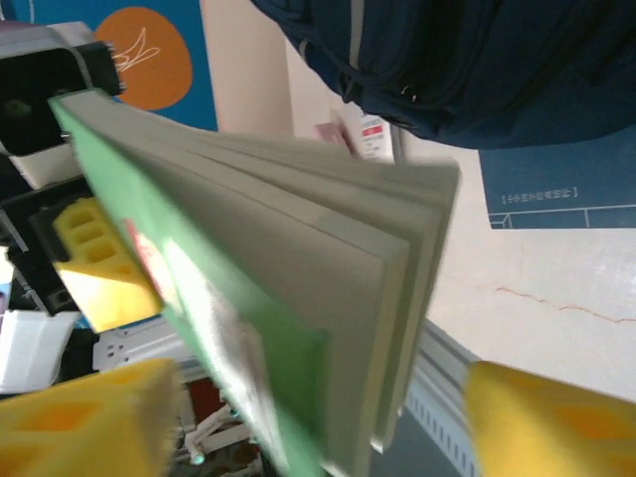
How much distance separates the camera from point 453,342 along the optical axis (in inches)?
12.79

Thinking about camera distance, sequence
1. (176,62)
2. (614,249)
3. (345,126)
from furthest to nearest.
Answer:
(176,62), (345,126), (614,249)

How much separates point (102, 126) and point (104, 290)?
0.204 ft

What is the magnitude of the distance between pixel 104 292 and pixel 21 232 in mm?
69

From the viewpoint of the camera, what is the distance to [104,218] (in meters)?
0.166

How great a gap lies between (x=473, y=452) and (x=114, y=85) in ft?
1.185

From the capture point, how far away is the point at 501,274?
255 millimetres

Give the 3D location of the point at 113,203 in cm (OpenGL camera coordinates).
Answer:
(-7.5, 1.3, -14.4)

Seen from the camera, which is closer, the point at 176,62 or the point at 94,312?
the point at 94,312

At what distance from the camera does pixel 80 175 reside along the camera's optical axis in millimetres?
194

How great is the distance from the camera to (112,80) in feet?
0.590

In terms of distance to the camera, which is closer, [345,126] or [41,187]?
[41,187]

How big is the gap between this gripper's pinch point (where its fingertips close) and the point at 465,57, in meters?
0.143

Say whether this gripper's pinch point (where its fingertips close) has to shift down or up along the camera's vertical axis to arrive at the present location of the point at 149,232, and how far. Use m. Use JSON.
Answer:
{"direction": "up", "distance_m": 0.036}

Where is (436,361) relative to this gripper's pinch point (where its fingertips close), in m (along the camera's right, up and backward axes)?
(0.109, -0.079, -0.262)

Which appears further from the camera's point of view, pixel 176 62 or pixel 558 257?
pixel 176 62

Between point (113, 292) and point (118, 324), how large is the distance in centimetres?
1.6

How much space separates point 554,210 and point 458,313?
0.132 m

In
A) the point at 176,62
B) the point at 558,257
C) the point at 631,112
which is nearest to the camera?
the point at 631,112

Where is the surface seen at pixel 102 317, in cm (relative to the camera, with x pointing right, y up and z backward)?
(-8.5, -3.1, -15.4)

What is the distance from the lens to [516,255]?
0.785 feet

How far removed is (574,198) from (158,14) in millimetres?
698

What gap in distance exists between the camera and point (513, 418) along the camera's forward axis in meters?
0.070

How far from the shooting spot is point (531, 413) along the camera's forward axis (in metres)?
0.066

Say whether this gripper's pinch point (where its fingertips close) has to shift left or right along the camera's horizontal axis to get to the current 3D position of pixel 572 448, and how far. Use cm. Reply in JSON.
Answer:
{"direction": "right", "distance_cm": 3.6}

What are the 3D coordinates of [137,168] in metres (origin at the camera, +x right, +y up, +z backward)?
(-0.048, 0.019, -0.104)

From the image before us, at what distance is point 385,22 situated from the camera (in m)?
0.182
